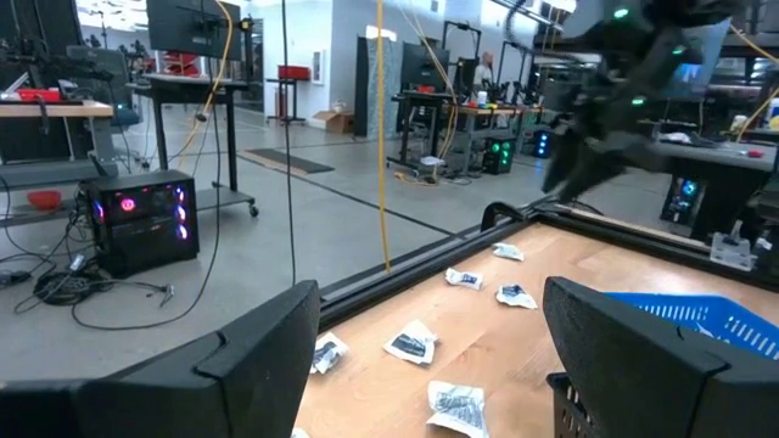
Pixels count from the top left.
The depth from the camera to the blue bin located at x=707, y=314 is 0.406 metres.
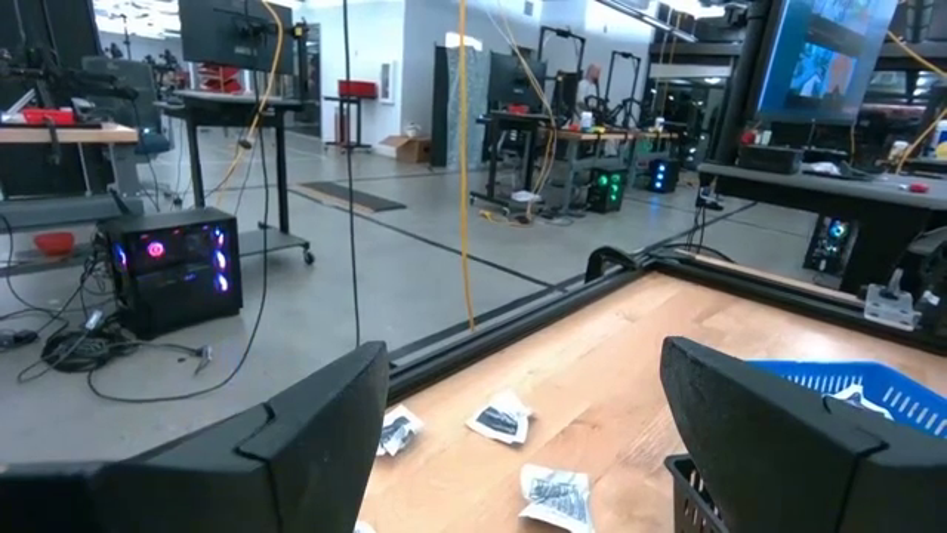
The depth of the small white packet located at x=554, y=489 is 0.310 metres.
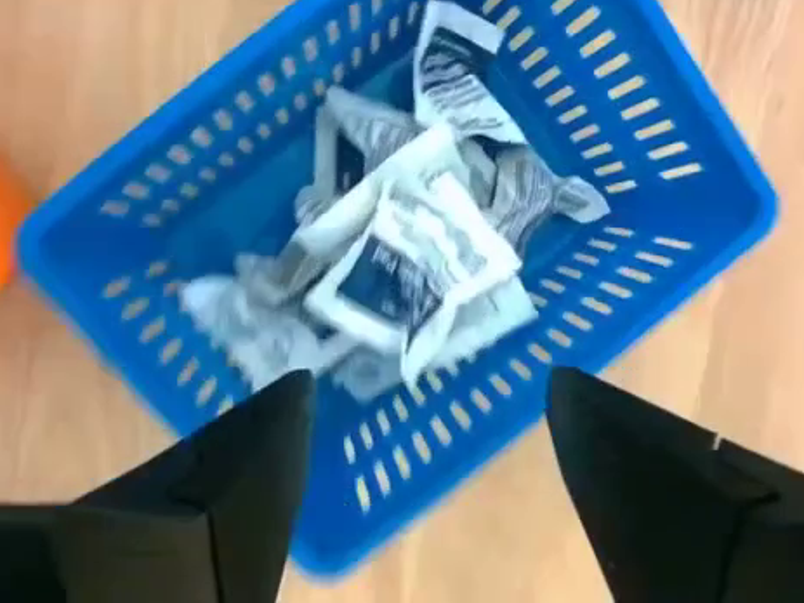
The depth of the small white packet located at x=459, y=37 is 0.163 metres.
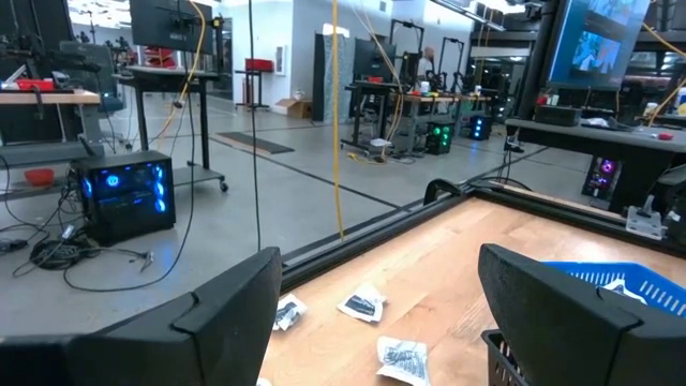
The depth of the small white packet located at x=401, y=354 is 0.310 metres.
